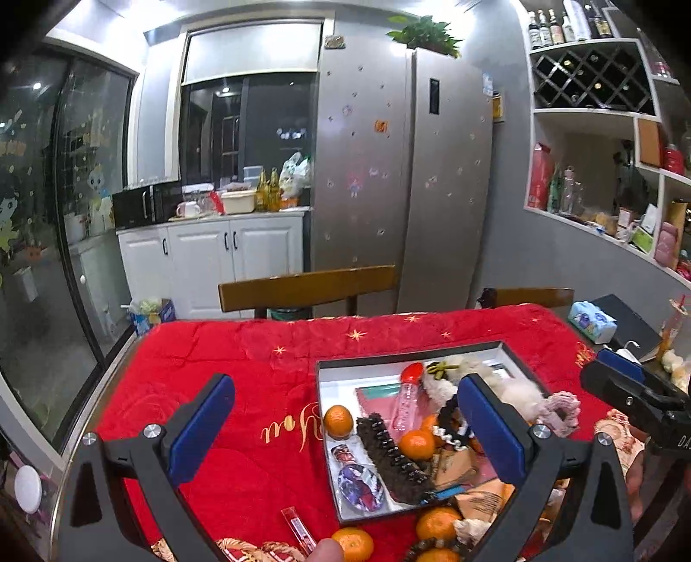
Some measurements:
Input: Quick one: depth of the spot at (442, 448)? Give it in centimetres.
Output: Around 22.3cm
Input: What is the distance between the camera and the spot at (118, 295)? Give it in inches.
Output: Around 55.3in
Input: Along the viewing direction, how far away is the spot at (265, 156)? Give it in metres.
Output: Around 1.653m
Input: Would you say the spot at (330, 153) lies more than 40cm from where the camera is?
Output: Yes
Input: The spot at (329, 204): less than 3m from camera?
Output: Yes
